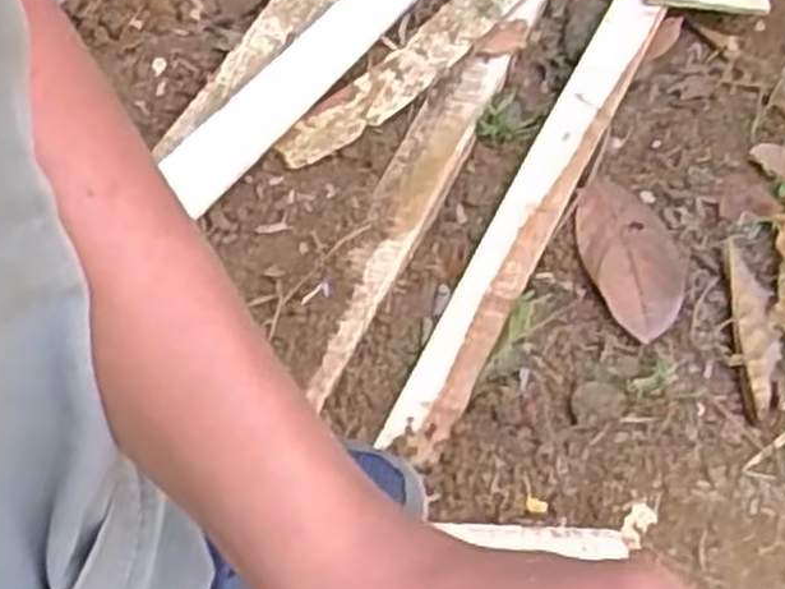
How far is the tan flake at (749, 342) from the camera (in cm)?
59.9
